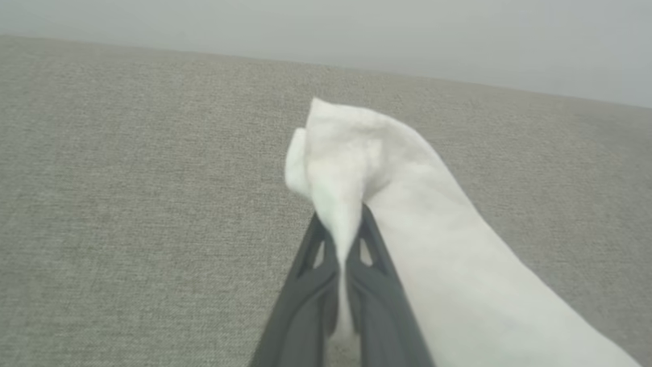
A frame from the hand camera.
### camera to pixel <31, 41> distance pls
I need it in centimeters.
roughly 35.8cm

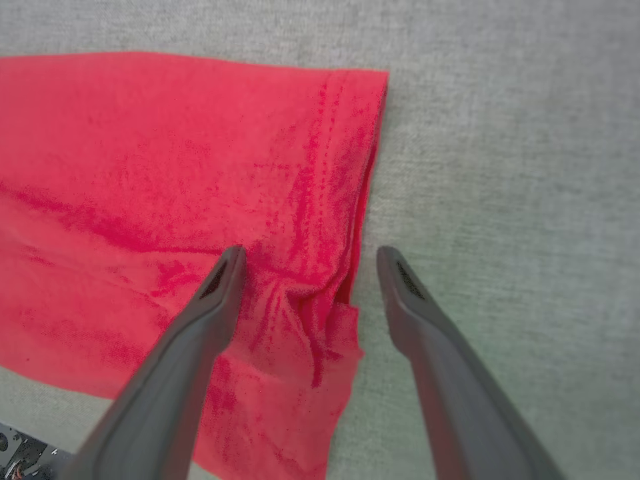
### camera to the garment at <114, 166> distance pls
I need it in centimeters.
roughly 12.7cm

